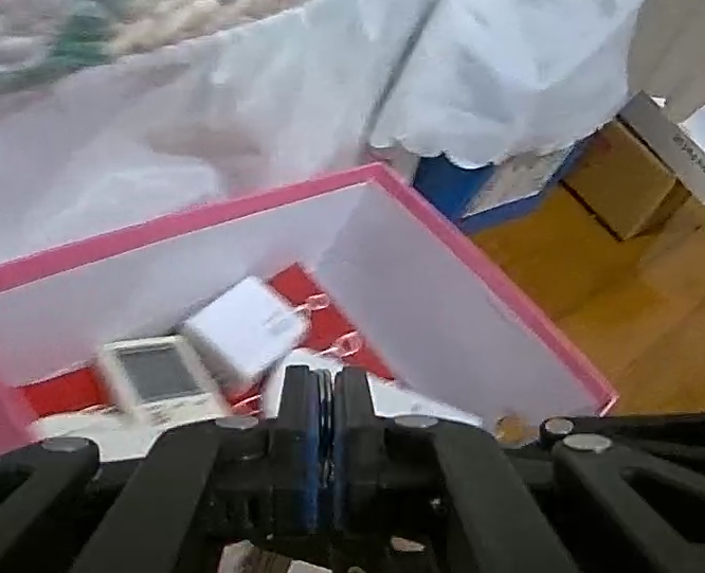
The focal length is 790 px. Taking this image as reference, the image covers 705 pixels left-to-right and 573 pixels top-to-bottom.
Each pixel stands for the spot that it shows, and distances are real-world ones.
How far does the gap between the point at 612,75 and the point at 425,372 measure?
30.2cm

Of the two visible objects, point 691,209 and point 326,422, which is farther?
point 691,209

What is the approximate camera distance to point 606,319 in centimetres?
70.4

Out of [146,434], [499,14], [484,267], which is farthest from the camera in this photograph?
[499,14]

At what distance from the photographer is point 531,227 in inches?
29.78

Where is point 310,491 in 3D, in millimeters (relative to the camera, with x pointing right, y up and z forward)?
(-6, -28, 107)

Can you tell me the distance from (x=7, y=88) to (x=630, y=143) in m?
0.632

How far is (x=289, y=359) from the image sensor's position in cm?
45.3

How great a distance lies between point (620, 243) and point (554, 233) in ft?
0.327

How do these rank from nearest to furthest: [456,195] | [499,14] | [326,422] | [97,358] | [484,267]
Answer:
1. [326,422]
2. [97,358]
3. [484,267]
4. [499,14]
5. [456,195]

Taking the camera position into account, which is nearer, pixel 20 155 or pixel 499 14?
pixel 20 155

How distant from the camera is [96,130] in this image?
406 millimetres

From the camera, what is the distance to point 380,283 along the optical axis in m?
0.505

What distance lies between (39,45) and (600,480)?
12.18 inches

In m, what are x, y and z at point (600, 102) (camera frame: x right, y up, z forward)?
(0.207, 0.149, 0.622)

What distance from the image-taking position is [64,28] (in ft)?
1.031

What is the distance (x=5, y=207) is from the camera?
38.4 cm

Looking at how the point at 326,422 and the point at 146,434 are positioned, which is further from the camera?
the point at 146,434

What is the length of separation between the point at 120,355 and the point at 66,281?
78mm

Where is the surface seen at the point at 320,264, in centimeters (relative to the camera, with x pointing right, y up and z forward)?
(-2.1, 1.5, 52.9)

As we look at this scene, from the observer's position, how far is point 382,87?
21.70 inches

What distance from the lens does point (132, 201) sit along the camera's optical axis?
1.493 ft

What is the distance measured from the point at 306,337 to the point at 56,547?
0.389 meters
